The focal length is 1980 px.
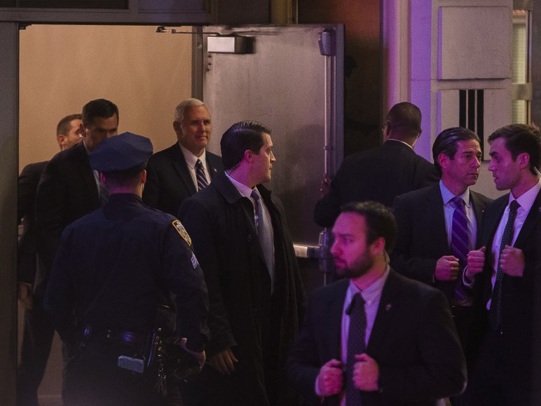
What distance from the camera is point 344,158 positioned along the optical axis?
1355 centimetres

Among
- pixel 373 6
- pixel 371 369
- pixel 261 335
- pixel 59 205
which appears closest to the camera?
pixel 371 369

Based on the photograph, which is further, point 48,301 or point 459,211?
point 459,211

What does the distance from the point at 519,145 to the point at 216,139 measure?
4948mm

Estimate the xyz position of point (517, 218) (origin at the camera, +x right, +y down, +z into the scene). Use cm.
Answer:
(122, 8, 977)

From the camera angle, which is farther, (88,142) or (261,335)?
(88,142)

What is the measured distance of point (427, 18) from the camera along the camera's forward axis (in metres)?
13.6

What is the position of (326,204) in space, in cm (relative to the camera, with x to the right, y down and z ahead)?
(35, 1, 1256)

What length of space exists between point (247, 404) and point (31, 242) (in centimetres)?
391

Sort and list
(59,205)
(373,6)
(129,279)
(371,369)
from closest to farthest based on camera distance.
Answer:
(371,369)
(129,279)
(59,205)
(373,6)

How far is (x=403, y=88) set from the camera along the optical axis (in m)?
13.9

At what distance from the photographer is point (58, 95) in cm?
1643

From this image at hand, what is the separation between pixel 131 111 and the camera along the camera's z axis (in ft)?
56.0

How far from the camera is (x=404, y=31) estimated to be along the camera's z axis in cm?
1393

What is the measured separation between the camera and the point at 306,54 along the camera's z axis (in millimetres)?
13617

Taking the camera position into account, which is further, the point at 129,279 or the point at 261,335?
the point at 261,335

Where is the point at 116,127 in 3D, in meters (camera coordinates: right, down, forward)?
(-1.02, -0.50, 13.05)

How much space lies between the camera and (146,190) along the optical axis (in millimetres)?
12478

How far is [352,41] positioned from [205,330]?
639 cm

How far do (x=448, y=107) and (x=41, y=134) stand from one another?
4.18 meters

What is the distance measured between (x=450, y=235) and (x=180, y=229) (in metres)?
2.29

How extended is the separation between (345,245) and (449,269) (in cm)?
323

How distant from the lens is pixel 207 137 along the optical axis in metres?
13.1
